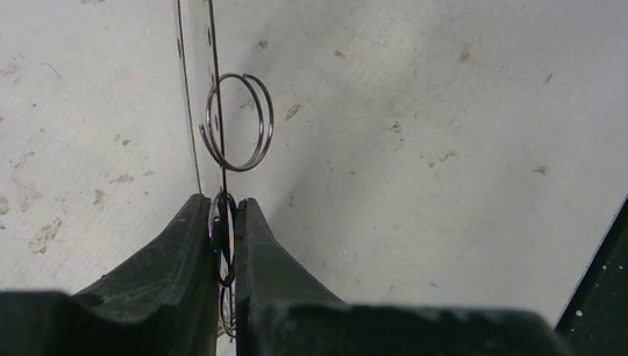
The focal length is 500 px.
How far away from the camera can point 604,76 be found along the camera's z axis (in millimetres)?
275

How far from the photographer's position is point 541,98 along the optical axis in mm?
272

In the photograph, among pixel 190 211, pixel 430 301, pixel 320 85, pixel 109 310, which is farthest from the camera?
pixel 320 85

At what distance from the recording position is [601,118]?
269 mm

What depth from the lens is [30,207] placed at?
0.26 m

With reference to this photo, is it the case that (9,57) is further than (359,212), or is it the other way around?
(9,57)

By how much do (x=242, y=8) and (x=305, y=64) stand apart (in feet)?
0.17

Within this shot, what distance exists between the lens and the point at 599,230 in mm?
254

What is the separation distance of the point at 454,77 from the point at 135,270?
0.23m

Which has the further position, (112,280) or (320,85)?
(320,85)

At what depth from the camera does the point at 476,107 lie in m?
0.27

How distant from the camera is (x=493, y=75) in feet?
0.90

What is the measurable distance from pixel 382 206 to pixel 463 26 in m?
0.11

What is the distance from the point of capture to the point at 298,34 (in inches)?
11.09

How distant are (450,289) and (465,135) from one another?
7.7 centimetres

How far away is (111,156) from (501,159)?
0.20m

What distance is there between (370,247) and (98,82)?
17.6cm

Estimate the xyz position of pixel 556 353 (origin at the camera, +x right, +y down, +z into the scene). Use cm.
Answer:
(1.5, 1.1, 3.5)

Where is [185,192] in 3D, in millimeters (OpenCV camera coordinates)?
(-68, 8, 258)

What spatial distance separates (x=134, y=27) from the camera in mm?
284

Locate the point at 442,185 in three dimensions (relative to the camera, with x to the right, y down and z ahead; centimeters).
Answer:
(6.2, 0.3, 26.0)

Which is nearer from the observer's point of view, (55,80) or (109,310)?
(109,310)

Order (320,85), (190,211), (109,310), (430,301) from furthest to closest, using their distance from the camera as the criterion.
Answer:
(320,85)
(430,301)
(190,211)
(109,310)
